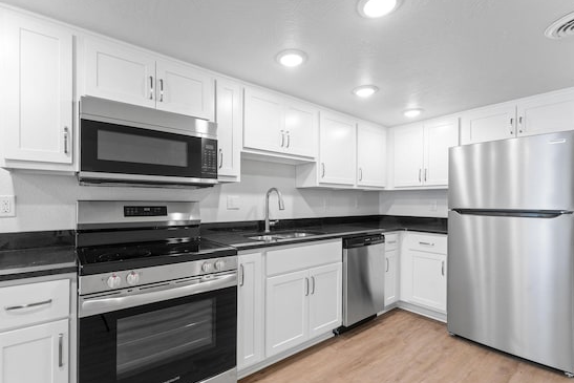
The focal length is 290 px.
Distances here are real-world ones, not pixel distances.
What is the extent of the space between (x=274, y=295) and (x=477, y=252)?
1841 mm

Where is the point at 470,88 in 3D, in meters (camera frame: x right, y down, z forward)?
(1.57, -0.88, 2.57)

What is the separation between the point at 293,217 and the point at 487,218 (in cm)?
176

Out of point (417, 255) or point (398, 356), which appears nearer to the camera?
point (398, 356)

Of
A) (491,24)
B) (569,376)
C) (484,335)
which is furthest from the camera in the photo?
(484,335)

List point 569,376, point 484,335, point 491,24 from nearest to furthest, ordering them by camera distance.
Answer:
point 491,24 < point 569,376 < point 484,335

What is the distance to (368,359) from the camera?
2.31 meters

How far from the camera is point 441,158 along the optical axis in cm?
333

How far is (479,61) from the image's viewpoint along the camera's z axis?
2.08m

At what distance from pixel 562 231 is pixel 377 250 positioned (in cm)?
140

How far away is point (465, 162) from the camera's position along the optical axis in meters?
2.68

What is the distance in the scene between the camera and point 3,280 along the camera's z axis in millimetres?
1183

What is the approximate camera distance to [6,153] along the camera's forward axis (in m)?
1.45

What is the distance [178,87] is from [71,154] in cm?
80

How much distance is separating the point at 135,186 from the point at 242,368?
1.49 m

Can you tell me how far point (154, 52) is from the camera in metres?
1.90

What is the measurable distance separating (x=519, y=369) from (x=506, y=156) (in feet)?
5.45

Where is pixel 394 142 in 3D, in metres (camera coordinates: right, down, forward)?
(1.37, -0.63, 3.78)

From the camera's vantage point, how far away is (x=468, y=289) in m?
2.62

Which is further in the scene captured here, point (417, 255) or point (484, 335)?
point (417, 255)

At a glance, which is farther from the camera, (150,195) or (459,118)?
(459,118)

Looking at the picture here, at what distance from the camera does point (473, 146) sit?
103 inches

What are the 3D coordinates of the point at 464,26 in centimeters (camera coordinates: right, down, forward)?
(99, -92, 168)
